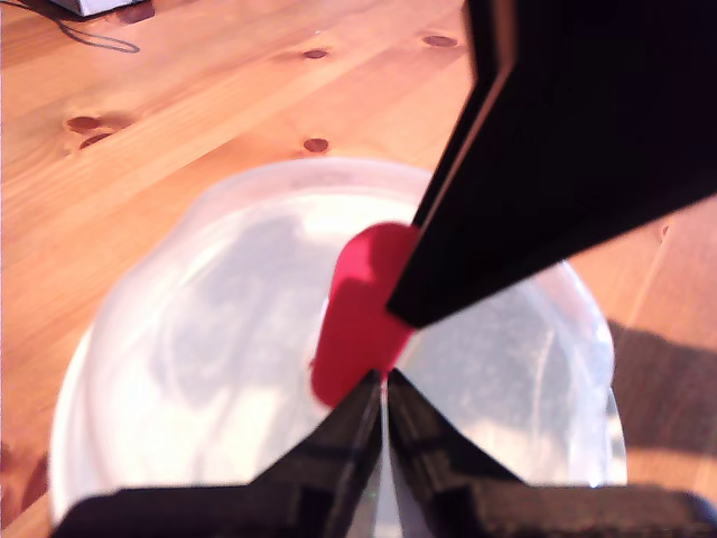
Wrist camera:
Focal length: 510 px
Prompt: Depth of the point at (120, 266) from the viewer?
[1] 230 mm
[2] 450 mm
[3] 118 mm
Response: 1

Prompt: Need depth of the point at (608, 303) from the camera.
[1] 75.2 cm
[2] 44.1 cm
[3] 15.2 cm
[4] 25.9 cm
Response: 4

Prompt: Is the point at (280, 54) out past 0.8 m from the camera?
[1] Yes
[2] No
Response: 2

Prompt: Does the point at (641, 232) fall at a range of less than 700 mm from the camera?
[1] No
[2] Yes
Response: 2

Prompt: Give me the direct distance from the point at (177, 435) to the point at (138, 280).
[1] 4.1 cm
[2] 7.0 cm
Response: 2

